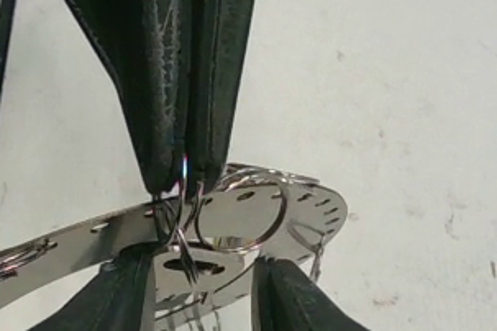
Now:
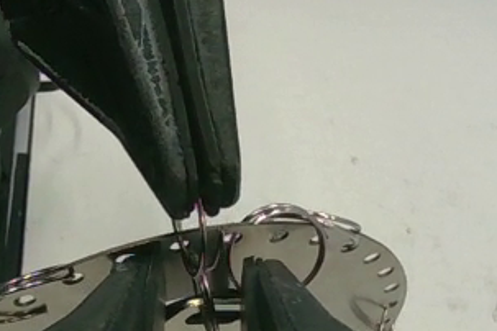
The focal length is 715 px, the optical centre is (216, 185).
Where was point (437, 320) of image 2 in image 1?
[393, 223]
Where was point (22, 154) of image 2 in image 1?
out of view
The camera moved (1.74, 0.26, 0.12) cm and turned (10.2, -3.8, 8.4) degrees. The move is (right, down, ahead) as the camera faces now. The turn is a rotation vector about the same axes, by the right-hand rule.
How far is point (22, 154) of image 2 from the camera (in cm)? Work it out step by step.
Match in image 1: out of view, so can't triangulate
Depth by eye ≈ 50.5 cm
